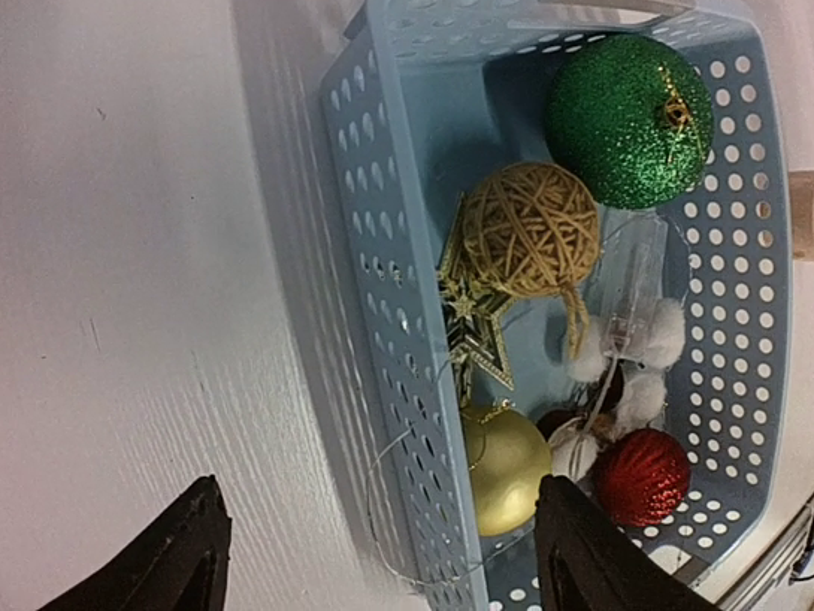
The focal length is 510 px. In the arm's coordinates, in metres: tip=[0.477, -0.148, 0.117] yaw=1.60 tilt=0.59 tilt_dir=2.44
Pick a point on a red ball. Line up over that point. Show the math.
Red ball: at (642, 477)
Where the gripper would land: (272, 373)
Gap right in the picture: about 0.176 m
Gap up in the picture: about -0.072 m
Picture right, in the arm's axes = (cos(yaw), sin(yaw)) = (cos(1.60), sin(1.60)) = (-0.029, 1.000)
Picture up, in the arm's axes = (-sin(yaw), cos(yaw)) = (-1.000, -0.029)
Move = gap right * picture right + gap up * picture up = 0.176 * (-0.029, 1.000) + (-0.072) * (-1.000, -0.029) = (0.067, 0.178) m
Target = tip + move = (0.477, -0.148) + (0.067, 0.178) = (0.544, 0.030) m
Length of the move = sqrt(0.067^2 + 0.178^2) = 0.190 m
Lined up before moving (within 0.02 m)? 0.190 >= 0.02, so no
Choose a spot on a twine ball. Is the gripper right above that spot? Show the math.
Twine ball: at (527, 227)
Where the gripper would land: (272, 373)
Gap right in the picture: about 0.084 m
Gap up in the picture: about 0.057 m
Picture right, in the arm's axes = (cos(yaw), sin(yaw)) = (cos(1.60), sin(1.60)) = (-0.029, 1.000)
Picture up, in the arm's axes = (-sin(yaw), cos(yaw)) = (-1.000, -0.029)
Move = gap right * picture right + gap up * picture up = 0.084 * (-0.029, 1.000) + 0.057 * (-1.000, -0.029) = (-0.059, 0.082) m
Target = tip + move = (0.477, -0.148) + (-0.059, 0.082) = (0.418, -0.066) m
Length of the move = sqrt((-0.059)^2 + 0.082^2) = 0.101 m
Lined up (within 0.02 m)? 0.101 >= 0.02, so no
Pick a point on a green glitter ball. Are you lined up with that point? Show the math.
Green glitter ball: at (628, 118)
Where the gripper would land: (272, 373)
Gap right in the picture: about 0.117 m
Gap up in the picture: about 0.098 m
Picture right, in the arm's axes = (cos(yaw), sin(yaw)) = (cos(1.60), sin(1.60)) = (-0.029, 1.000)
Picture up, in the arm's axes = (-sin(yaw), cos(yaw)) = (-1.000, -0.029)
Move = gap right * picture right + gap up * picture up = 0.117 * (-0.029, 1.000) + 0.098 * (-1.000, -0.029) = (-0.101, 0.114) m
Target = tip + move = (0.477, -0.148) + (-0.101, 0.114) = (0.376, -0.034) m
Length of the move = sqrt((-0.101)^2 + 0.114^2) = 0.152 m
Lined up (within 0.02 m)? 0.152 >= 0.02, so no
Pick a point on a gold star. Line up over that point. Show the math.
Gold star: at (475, 320)
Where the gripper would land: (272, 373)
Gap right in the picture: about 0.087 m
Gap up in the picture: about 0.016 m
Picture right, in the arm's axes = (cos(yaw), sin(yaw)) = (cos(1.60), sin(1.60)) = (-0.029, 1.000)
Picture up, in the arm's axes = (-sin(yaw), cos(yaw)) = (-1.000, -0.029)
Move = gap right * picture right + gap up * picture up = 0.087 * (-0.029, 1.000) + 0.016 * (-1.000, -0.029) = (-0.019, 0.087) m
Target = tip + move = (0.477, -0.148) + (-0.019, 0.087) = (0.458, -0.061) m
Length of the move = sqrt((-0.019)^2 + 0.087^2) = 0.089 m
Lined up before moving (within 0.02 m)? 0.089 >= 0.02, so no
